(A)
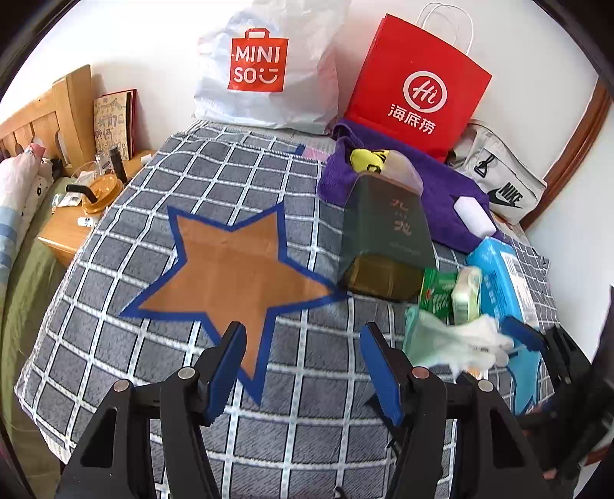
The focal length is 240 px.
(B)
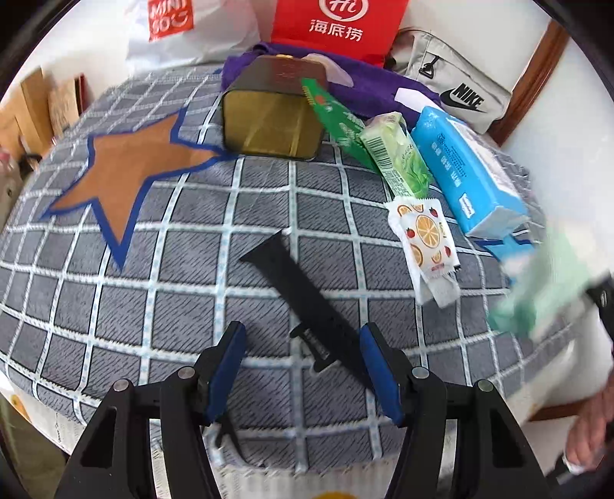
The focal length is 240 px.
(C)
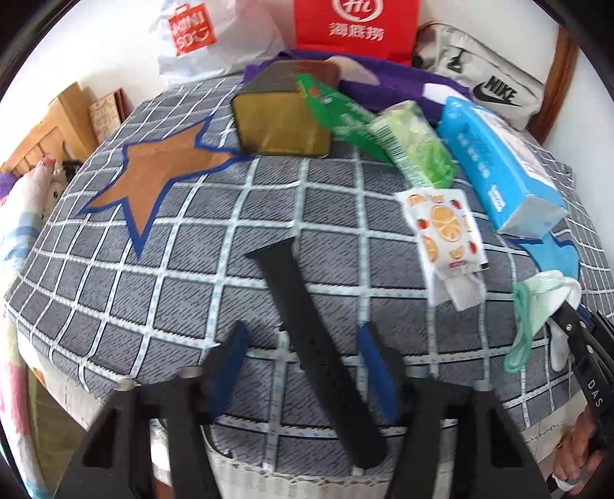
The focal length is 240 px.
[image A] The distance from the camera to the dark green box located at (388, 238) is 18.5 cm.
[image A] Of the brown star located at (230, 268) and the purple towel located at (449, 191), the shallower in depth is the brown star.
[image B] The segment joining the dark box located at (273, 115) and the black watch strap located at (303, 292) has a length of 12.8 cm.
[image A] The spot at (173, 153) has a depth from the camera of 26.4 cm.
